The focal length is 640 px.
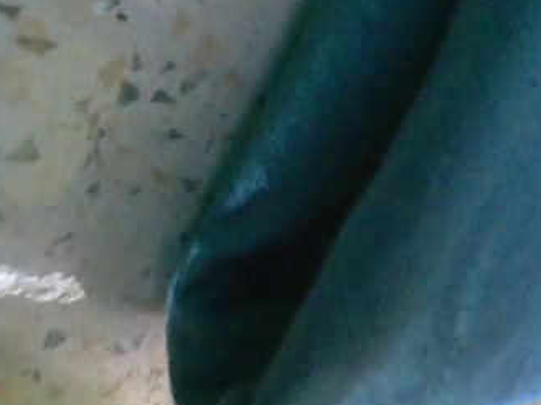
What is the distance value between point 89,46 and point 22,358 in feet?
0.126

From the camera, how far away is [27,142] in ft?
0.219

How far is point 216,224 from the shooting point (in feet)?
0.274

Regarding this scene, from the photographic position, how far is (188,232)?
0.085m

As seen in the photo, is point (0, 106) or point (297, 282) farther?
point (297, 282)

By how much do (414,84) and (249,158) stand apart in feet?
0.081

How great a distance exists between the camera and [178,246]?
0.279 ft

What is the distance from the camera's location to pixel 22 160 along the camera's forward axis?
0.221ft

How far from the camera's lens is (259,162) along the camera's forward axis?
0.267ft

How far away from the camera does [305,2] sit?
0.078 m

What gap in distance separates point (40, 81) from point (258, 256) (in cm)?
3.6

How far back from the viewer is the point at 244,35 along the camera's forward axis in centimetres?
7.5

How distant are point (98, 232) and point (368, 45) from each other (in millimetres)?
40

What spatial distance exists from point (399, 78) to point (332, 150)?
1.3 cm

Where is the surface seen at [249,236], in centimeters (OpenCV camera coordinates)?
(-0.3, 0.5, 8.6)

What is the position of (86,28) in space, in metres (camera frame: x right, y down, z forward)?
(-0.017, -0.017, 0.064)

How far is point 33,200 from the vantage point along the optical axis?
0.070m

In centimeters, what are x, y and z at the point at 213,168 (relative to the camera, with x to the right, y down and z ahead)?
(-0.7, -0.4, 8.2)
